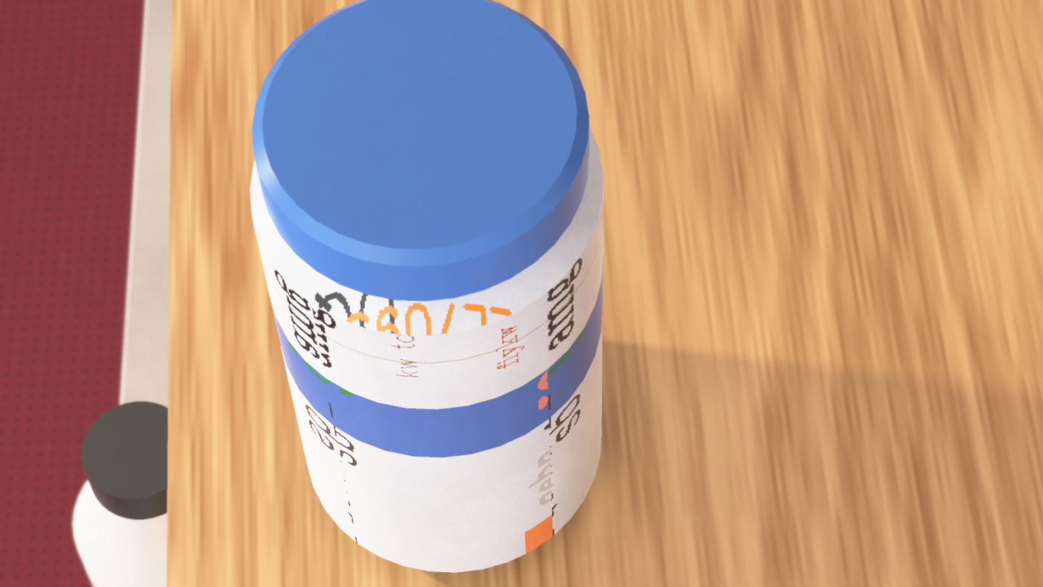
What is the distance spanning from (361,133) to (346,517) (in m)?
0.11

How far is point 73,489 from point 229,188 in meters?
1.31

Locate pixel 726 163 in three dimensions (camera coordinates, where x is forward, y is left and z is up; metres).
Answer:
(0.542, -0.046, 0.029)

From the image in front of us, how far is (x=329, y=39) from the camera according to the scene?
412 millimetres

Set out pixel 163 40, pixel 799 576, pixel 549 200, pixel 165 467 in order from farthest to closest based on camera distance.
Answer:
pixel 163 40
pixel 165 467
pixel 799 576
pixel 549 200

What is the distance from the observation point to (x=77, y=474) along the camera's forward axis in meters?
1.82

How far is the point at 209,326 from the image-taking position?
0.52m

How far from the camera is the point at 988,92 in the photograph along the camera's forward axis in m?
0.55

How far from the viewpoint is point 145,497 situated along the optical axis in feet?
2.14

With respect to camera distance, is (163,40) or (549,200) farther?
(163,40)

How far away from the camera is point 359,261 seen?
1.286 feet

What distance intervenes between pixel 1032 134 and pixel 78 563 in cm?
133.3

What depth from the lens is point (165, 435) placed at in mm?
661

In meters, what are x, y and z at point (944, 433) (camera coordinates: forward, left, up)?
(0.506, -0.088, -0.029)

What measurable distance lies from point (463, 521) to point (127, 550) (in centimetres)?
23.1

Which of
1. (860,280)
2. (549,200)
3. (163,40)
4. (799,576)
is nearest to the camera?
(549,200)

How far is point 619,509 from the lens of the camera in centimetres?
49.9

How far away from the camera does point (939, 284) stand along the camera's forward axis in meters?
0.53

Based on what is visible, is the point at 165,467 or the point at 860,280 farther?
the point at 165,467

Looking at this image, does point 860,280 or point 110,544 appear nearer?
point 860,280

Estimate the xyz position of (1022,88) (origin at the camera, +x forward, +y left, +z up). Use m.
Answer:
(0.551, -0.114, 0.047)

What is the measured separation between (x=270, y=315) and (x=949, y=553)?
0.503ft

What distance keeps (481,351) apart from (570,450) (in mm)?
59
